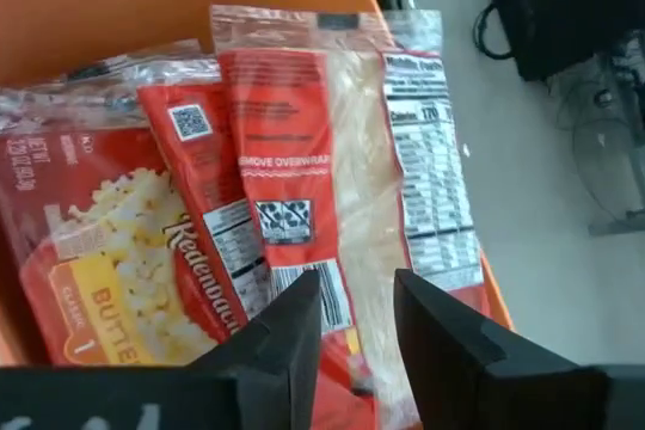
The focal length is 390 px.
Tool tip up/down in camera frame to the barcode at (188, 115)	up
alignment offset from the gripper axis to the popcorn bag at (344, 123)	0.00 metres to the left / 0.03 metres up
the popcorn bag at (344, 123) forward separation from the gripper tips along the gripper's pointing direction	0.08 metres
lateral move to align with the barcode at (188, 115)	0.07 metres to the left
